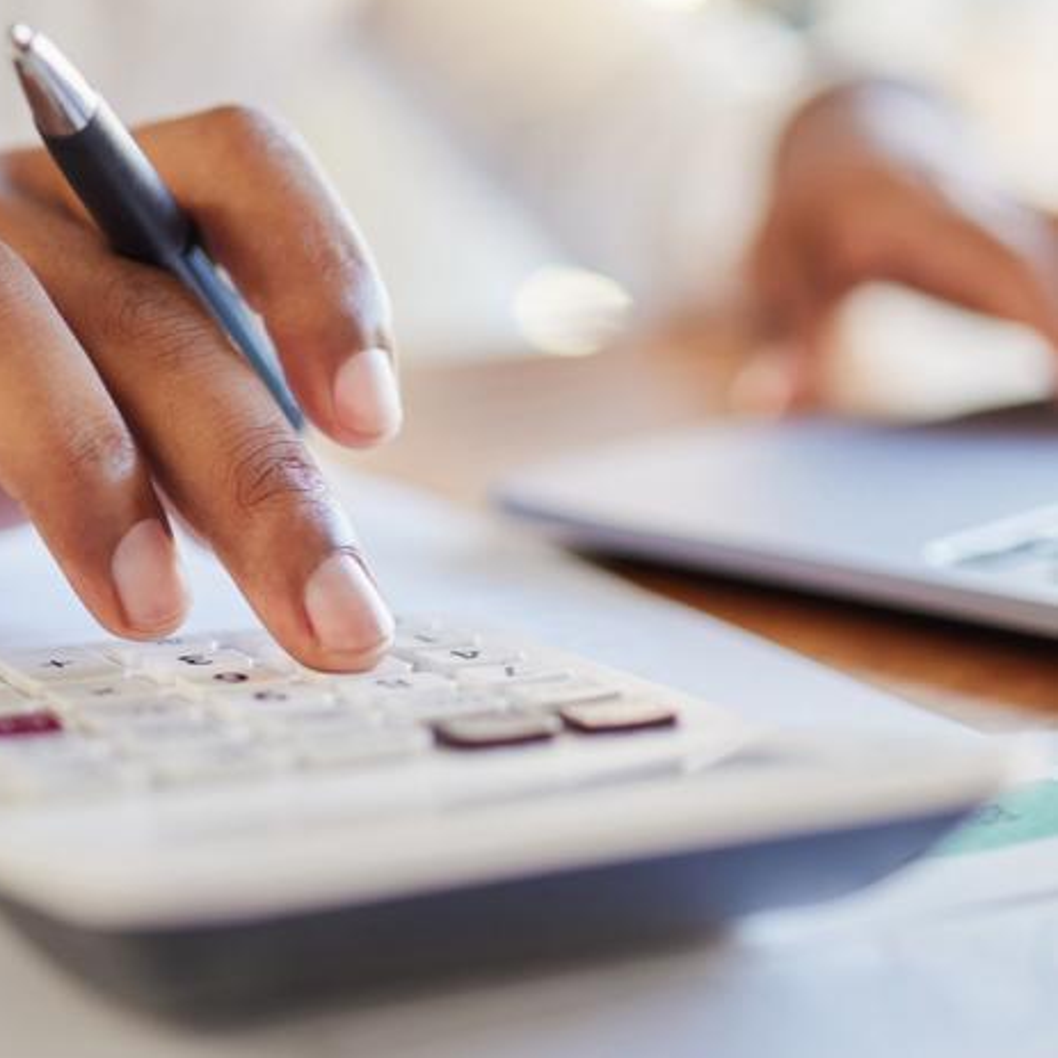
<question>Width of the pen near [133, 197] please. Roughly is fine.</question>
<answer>Roughly 0.01 m.</answer>
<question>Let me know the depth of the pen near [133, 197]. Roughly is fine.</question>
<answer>The pen near [133, 197] sits about 0.43 m away.</answer>
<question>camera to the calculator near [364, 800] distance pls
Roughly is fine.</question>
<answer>0.30 m, roughly.</answer>
